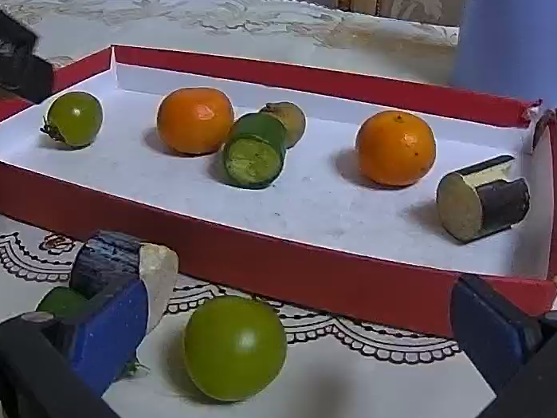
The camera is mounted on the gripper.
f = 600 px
Given the shallow red cardboard tray and the blue kettle, the farther one from the lens is the blue kettle.
From the image, the width of the bigger green round fruit seen at (x=233, y=339) is estimated at 33 mm.
The bigger green round fruit seen at (x=233, y=339) lies at roughly 180 mm from the camera.
